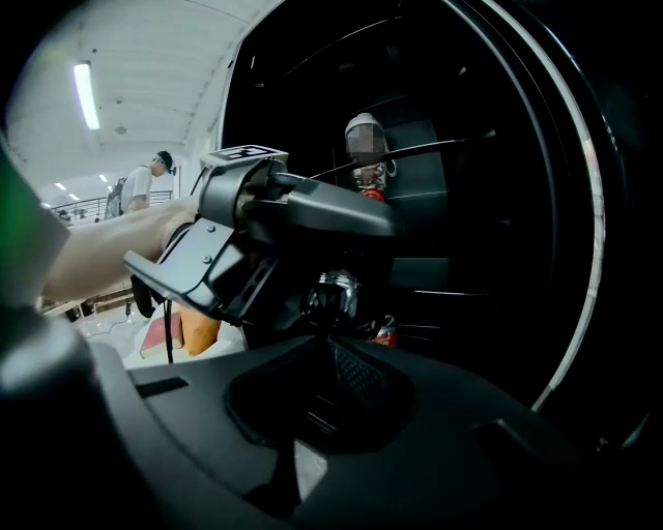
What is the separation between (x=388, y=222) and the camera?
4.10 inches

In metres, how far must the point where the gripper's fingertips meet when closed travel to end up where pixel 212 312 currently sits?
0.089

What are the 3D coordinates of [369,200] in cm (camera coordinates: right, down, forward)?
(2.9, -4.6, 11.1)

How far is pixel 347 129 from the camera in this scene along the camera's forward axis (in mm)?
292

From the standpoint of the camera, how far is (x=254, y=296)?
0.132 m

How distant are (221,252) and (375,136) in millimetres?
361

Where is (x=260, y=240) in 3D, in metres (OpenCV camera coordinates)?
(-0.060, -0.018, 0.127)

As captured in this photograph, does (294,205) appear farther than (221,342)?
No

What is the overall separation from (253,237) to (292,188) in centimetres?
5.2

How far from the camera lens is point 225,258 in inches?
3.84

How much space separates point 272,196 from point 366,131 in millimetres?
294

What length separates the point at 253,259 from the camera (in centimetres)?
13.9

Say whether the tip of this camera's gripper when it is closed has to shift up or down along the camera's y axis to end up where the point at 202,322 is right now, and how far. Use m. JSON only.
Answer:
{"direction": "down", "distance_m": 0.127}

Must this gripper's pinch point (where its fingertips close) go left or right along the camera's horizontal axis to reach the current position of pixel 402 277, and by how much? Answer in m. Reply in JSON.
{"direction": "right", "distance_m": 0.181}

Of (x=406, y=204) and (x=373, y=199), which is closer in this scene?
(x=373, y=199)

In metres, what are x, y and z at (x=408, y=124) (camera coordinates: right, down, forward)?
(0.186, -0.327, 0.279)

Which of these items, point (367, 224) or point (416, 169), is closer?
point (367, 224)

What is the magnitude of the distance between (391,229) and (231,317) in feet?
0.493

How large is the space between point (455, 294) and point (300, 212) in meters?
0.152

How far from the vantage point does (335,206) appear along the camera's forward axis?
0.104 metres

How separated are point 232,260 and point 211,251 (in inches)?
0.65

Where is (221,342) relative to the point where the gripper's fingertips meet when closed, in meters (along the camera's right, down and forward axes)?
(-0.247, 0.134, 0.189)

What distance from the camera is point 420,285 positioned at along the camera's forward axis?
0.339 m

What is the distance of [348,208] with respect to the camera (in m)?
0.104

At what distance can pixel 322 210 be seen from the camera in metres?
0.104
